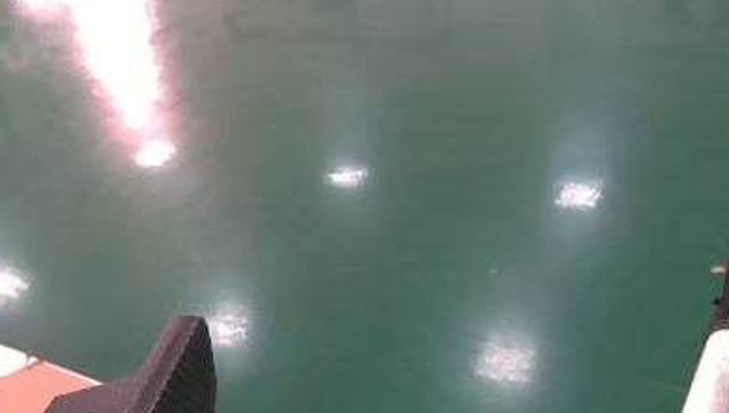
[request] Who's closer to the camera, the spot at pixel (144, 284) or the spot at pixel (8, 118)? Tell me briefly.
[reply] That would be the spot at pixel (144, 284).
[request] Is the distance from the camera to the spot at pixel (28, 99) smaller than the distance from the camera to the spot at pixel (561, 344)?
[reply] no
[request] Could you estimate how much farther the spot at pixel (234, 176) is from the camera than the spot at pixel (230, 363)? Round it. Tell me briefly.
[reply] 0.7 metres more distance.
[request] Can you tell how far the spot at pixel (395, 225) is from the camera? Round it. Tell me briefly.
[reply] Depth: 2.2 metres.
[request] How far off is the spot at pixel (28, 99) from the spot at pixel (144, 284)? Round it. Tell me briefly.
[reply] I'd say 1.5 metres.
